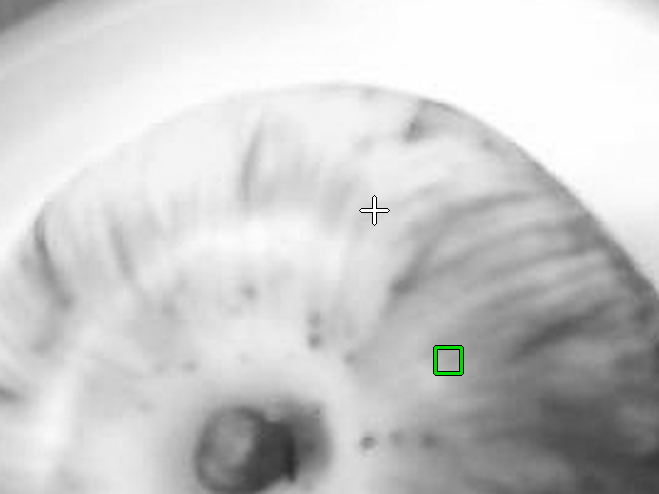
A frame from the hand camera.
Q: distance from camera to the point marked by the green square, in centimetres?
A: 8.8
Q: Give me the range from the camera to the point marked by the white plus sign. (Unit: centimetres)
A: 9.2
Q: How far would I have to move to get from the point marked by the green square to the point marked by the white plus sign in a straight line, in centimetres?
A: 1.4
